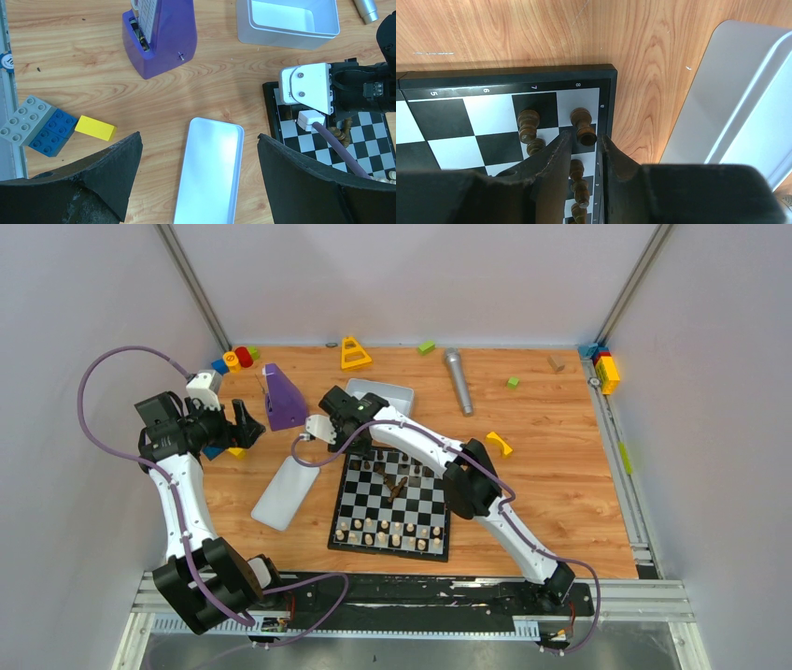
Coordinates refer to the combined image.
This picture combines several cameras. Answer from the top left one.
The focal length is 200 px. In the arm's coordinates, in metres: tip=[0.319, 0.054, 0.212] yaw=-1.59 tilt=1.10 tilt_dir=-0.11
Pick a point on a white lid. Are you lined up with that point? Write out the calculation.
White lid: at (210, 172)
Spot straight below the gripper: (178, 147)
Gap right in the image ≈ 0.057 m
Gap up in the image ≈ -0.043 m
Image right, in the arm's axes = (cos(yaw), sin(yaw)) = (cos(-1.59), sin(-1.59)) = (-0.019, -1.000)
Image up, in the arm's axes = (-sin(yaw), cos(yaw)) = (1.000, -0.019)
Move = gap right × image right + gap up × image up = 0.057 × (-0.019, -1.000) + (-0.043) × (1.000, -0.019) = (-0.044, -0.056) m
Goal = tip + move = (0.319, 0.054) + (-0.044, -0.056) = (0.275, -0.002) m
Distance to move = √((-0.044)² + (-0.056)²) = 0.071 m
Lined up (within 0.02 m)? 0.071 ≥ 0.02, so no
